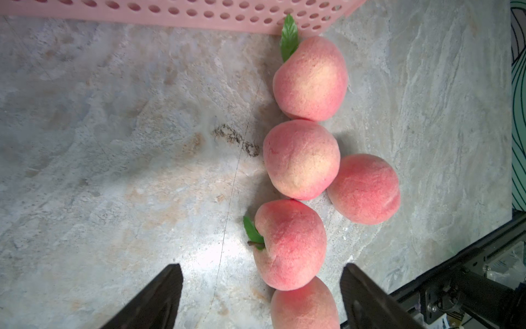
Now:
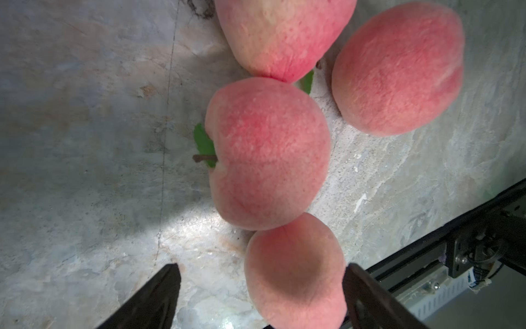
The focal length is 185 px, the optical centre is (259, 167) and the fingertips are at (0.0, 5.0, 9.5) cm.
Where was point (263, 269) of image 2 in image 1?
[286, 315]
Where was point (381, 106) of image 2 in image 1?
[355, 212]
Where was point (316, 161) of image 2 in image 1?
[319, 255]
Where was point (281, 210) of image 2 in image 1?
[301, 281]
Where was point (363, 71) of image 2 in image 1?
[344, 192]
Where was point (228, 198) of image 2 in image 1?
[273, 273]
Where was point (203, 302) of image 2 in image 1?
out of view
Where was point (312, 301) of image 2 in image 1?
out of view
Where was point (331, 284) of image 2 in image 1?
[328, 325]
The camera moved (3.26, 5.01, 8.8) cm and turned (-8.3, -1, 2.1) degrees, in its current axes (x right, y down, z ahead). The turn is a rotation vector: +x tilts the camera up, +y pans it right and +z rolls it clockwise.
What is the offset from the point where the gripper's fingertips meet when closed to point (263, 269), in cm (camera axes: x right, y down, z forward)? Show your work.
Match in image 1: (286, 315)
Lens distortion: small
With the camera's turn undone = (286, 315) rotated by (8.3, 1, -2.1) degrees = (291, 275)
Shift in x = 291 - 263 = 28 px
Pixels from centre = 291 - 259 = 32 px
Depth = (focal length * move right - pixels from centre * move ahead) / shift = (185 * 3.26 - 32 * 8.8) / 28 = (603.1 - 281.6) / 28 = 321.5 / 28 = 11.5 cm
Right of the camera: about 0.2 cm
Down from the camera: about 6.0 cm
From the fingertips = (right, down, depth) - fingertips = (0.2, 6.0, 11.5) - (0.0, 5.0, 9.5) = (0.2, 1.0, 2.0) cm
Between the fingers? maybe
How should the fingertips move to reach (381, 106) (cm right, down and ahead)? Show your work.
Match in image 1: (355, 212)
Lens distortion: small, but non-square pixels can throw off triangulation
Depth: about 11.8 cm
Right of the camera: about 7.8 cm
Down from the camera: about -3.6 cm
From the fingertips = (right, down, depth) - fingertips = (7.8, -3.6, 11.8) - (0.0, 5.0, 9.5) = (7.8, -8.6, 2.3) cm
Between the fingers? no
